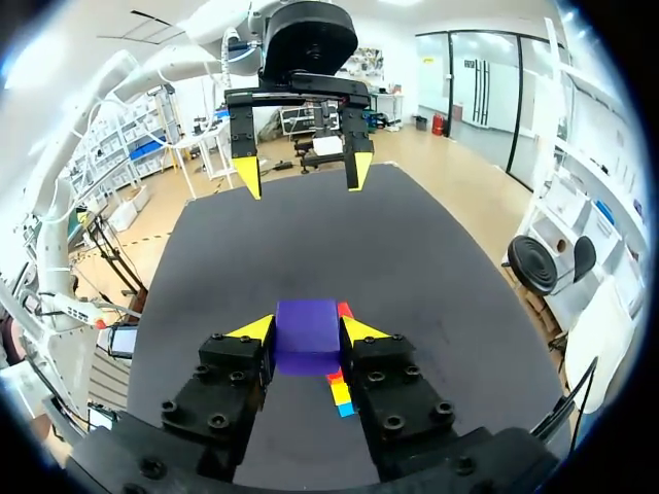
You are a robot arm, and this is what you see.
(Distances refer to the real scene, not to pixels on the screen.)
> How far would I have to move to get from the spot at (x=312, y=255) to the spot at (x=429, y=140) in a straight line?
3.92 metres
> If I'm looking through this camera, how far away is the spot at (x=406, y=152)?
2.76 metres
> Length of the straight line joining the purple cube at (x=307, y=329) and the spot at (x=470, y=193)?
2.51 metres
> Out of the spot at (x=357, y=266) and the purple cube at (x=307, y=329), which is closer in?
the purple cube at (x=307, y=329)
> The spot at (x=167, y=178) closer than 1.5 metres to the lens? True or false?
false
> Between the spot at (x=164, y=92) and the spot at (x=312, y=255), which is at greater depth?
the spot at (x=164, y=92)
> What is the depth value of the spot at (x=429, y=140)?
3.20 metres
